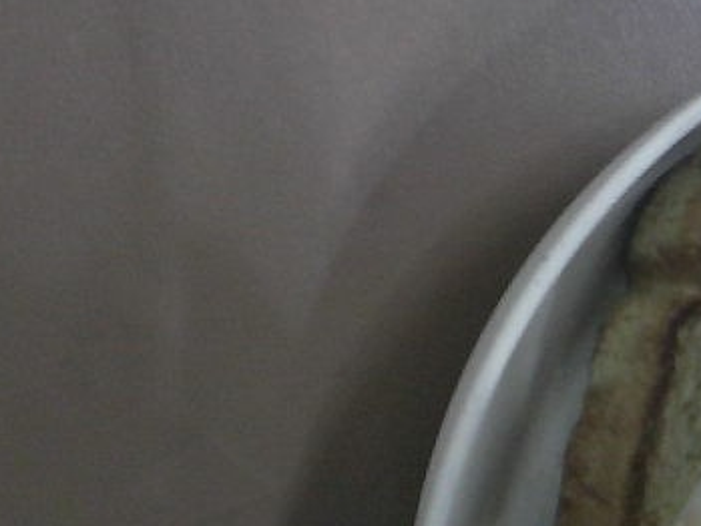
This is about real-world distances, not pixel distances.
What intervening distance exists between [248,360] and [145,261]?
0.080 ft

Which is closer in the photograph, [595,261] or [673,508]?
[673,508]

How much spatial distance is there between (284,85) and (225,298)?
1.42 inches

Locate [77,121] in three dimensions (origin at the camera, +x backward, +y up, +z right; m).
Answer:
(-0.140, 0.021, -0.041)

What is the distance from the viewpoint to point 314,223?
0.16 metres

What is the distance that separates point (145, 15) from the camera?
14.0 centimetres

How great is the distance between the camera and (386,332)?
16.7 centimetres

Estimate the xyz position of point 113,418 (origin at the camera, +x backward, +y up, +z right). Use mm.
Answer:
(-152, -25, -38)

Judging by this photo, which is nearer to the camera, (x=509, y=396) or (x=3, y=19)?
(x=3, y=19)

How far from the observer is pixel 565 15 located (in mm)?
166

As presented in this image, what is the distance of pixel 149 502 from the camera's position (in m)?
0.16

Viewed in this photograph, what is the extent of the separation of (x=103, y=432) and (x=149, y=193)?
3.9cm

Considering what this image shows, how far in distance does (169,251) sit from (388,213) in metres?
0.04

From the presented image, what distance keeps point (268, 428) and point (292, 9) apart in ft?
0.23

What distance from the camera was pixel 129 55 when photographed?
0.14 metres

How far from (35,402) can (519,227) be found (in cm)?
8.8

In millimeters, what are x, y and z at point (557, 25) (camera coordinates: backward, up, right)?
(-166, 43, 38)

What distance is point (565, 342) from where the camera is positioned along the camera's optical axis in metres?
0.17

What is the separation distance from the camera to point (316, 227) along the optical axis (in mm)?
158

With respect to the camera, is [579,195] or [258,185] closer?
[258,185]

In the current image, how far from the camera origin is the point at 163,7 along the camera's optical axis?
0.462 ft
